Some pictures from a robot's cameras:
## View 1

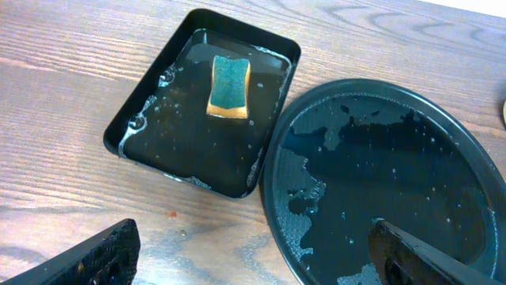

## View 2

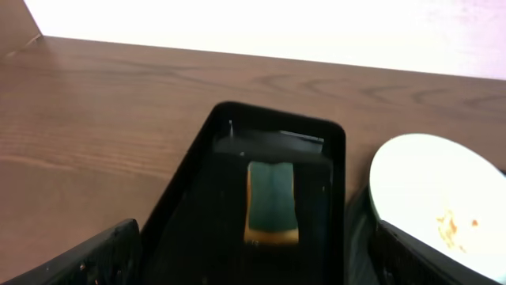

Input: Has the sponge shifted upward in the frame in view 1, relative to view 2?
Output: yes
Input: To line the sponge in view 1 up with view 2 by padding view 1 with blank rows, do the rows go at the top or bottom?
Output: top
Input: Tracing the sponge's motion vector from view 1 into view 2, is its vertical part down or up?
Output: down
